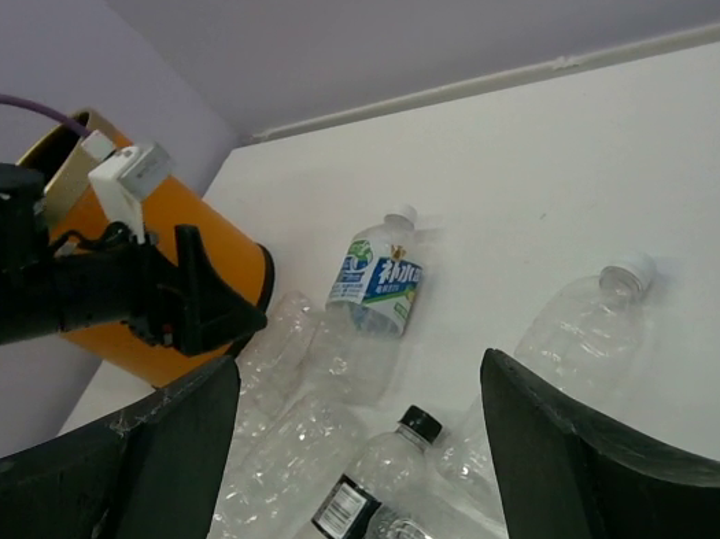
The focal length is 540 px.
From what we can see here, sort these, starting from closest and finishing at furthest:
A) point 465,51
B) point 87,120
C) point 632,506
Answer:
point 632,506 → point 87,120 → point 465,51

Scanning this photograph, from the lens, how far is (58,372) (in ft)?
2.676

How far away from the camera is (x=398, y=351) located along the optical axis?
19.36 inches

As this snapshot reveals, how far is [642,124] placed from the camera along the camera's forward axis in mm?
478

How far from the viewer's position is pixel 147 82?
89.9 centimetres

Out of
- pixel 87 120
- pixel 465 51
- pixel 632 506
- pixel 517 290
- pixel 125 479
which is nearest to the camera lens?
pixel 632 506

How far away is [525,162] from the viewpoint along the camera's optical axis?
53.7 cm

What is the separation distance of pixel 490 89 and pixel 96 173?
1.513 ft

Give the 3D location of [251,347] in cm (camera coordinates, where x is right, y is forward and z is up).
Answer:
(-12.3, 62.2, -9.0)

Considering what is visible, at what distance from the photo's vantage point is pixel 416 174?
2.070 feet

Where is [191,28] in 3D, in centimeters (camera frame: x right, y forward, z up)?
(-25.4, 83.6, 36.3)

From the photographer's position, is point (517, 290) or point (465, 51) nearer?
point (517, 290)

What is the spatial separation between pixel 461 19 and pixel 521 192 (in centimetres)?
25.0

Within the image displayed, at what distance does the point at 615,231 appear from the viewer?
43.0 centimetres

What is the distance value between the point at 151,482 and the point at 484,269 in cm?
42.5

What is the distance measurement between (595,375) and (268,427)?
1.040 ft

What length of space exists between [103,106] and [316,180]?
1.210ft

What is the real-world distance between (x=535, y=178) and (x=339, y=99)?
1.363ft

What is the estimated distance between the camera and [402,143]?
26.97 inches

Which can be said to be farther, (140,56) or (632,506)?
(140,56)

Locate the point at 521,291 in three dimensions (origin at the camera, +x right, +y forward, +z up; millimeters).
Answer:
(136, 450, -18)

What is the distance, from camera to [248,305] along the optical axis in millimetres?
458

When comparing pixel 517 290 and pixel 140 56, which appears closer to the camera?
pixel 517 290
